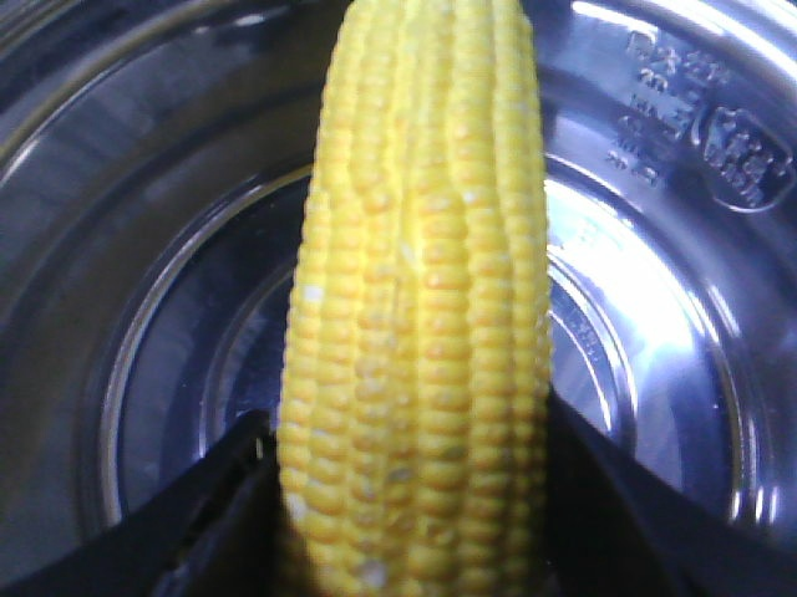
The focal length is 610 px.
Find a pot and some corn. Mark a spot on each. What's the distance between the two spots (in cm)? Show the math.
Pot: at (151, 249), depth ~ 18.6 cm
Corn: at (417, 286), depth ~ 9.1 cm
Offset in the image plane ~ 7.7 cm
Depth offset = 18.6 - 9.1 = 9.5 cm
Total distance = sqrt(offset in the image plane**2 + depth offset**2) = sqrt(7.7**2 + 9.5**2) = 12.2 cm
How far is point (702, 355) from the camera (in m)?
0.17
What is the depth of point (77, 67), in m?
0.15
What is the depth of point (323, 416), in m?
0.09
